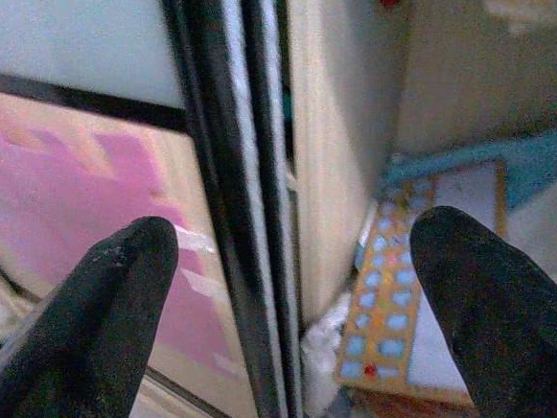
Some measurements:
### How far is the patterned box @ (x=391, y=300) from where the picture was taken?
about 54.7cm

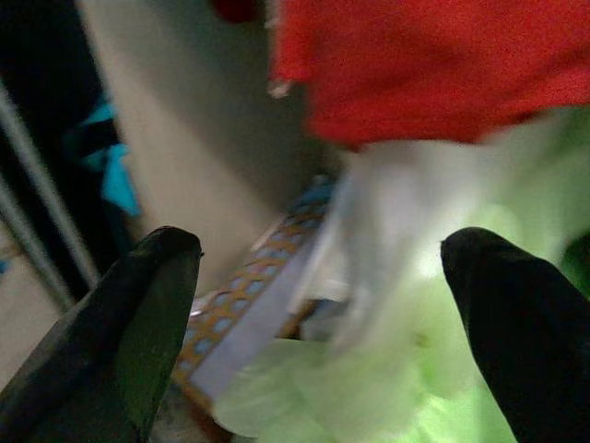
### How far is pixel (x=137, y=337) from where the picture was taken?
about 6.4cm

